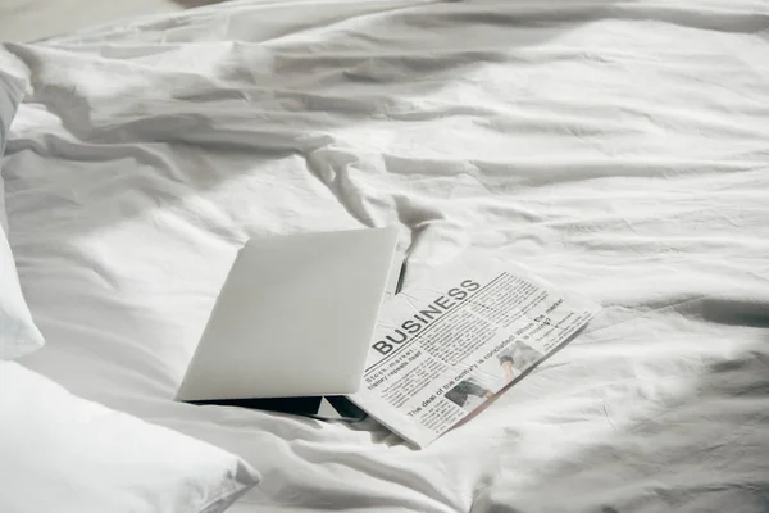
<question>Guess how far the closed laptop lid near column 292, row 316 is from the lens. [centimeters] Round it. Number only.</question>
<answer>161</answer>
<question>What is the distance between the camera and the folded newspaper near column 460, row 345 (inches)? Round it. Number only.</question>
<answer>62</answer>
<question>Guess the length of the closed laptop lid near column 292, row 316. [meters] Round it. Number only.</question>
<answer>0.32</answer>
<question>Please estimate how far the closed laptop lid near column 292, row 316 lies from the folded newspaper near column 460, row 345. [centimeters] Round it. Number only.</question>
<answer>21</answer>
